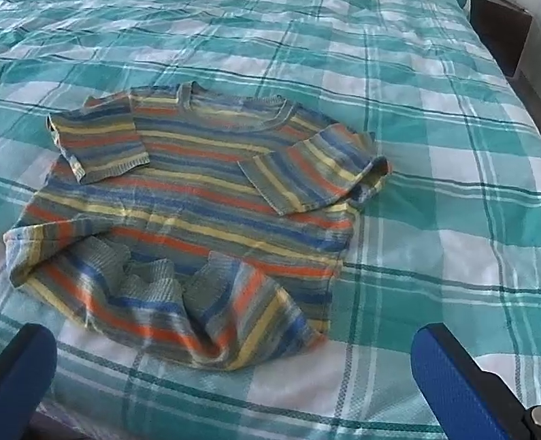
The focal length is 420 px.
The point at <182, 103> is how far from the camera? [centimetres] A rough figure will do. 62 cm.
Depth estimate for the point at <16, 281>, please. [centimetres] A rough figure will do. 37 cm.
Tell me the distance from the camera to the point at <201, 275>. [centimetres] A rough figure will do. 40 cm.
The point at <531, 251> and the point at <529, 327>: which of them is farther from the lens? The point at <531, 251>.
Checking: how far is the point at <478, 3> from my camera right now? [centimetres] A rough figure will do. 147 cm.
Say whether the point at <520, 33> is located less than 100 cm from the camera that shot this. (Y/N) N.
